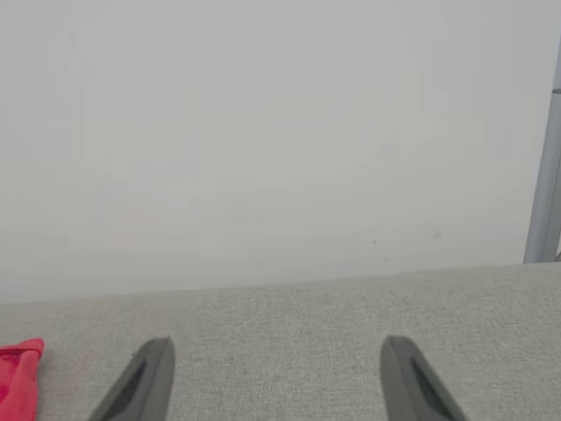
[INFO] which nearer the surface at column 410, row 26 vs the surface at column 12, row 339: the surface at column 12, row 339
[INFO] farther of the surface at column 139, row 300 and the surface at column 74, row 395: the surface at column 139, row 300
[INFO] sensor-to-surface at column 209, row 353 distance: 33.9 cm
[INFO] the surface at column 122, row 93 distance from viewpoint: 52.1 cm
